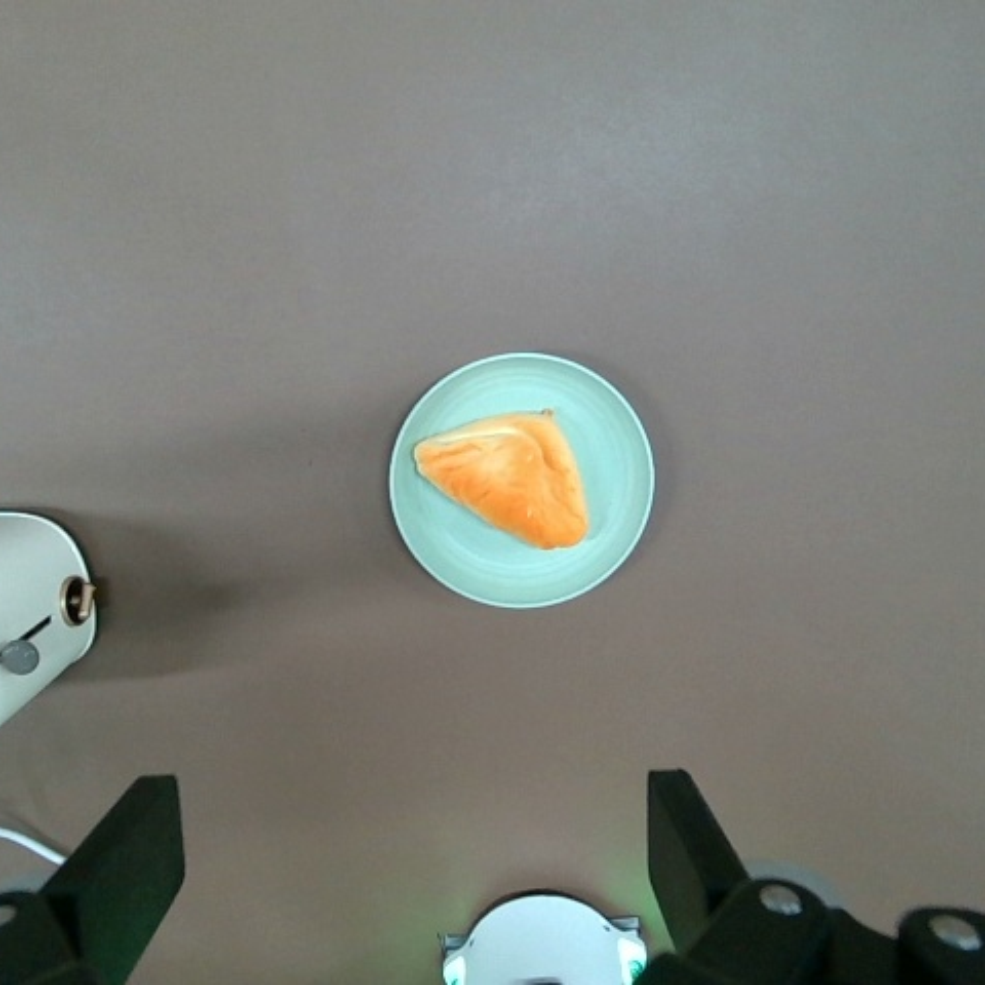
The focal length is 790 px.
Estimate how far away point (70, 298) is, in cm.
59.2
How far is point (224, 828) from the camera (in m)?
0.713
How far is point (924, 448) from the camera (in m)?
0.606
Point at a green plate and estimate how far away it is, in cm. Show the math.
Pixel: (483, 563)
Opposite edges: (390, 480), (653, 480)
Apparent size = 653 − 390 = 263 px
Physical size ≈ 20.0 cm
Distance = focal length × physical size ÷ apparent size = 790 × 20.0 ÷ 263 = 60.1 cm
